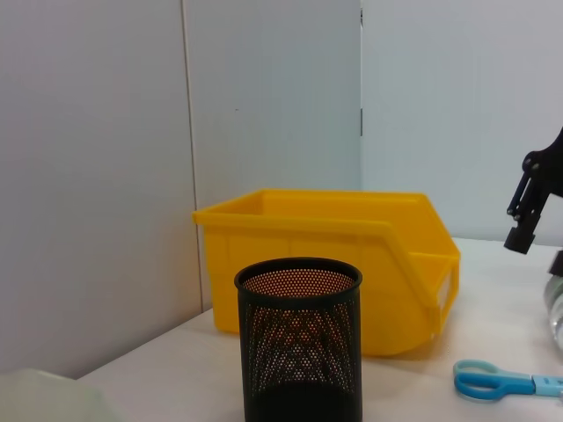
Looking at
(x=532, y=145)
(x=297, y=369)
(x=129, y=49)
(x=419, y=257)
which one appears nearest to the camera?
(x=297, y=369)

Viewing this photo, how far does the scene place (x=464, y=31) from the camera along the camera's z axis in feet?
2.547

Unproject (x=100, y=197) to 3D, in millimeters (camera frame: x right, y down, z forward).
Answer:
(-147, -13, 453)

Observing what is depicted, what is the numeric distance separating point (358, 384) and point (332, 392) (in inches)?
0.96

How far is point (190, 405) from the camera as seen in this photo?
1.280 feet

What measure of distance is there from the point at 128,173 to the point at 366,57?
510 millimetres

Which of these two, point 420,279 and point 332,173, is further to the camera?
point 332,173

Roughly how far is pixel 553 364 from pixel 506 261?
287 mm

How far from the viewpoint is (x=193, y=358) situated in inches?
18.25

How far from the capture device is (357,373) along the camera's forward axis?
0.341m

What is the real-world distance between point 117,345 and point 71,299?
2.72 inches

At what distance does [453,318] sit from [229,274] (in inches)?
8.79

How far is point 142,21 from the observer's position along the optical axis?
0.478 meters

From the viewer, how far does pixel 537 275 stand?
644mm

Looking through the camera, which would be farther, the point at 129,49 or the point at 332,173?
the point at 332,173

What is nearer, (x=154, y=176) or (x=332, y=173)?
(x=154, y=176)

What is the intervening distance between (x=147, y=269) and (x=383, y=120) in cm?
50.3

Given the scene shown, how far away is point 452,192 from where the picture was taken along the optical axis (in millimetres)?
831

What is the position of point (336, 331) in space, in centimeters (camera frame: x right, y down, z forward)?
(3.6, 7.1, 31.9)

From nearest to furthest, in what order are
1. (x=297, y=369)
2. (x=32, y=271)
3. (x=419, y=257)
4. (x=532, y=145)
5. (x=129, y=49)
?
(x=297, y=369) → (x=32, y=271) → (x=129, y=49) → (x=419, y=257) → (x=532, y=145)

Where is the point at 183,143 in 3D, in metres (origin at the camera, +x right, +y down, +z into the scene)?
(-0.091, -0.068, 0.533)

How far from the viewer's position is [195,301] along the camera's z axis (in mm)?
562

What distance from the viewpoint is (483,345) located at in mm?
467
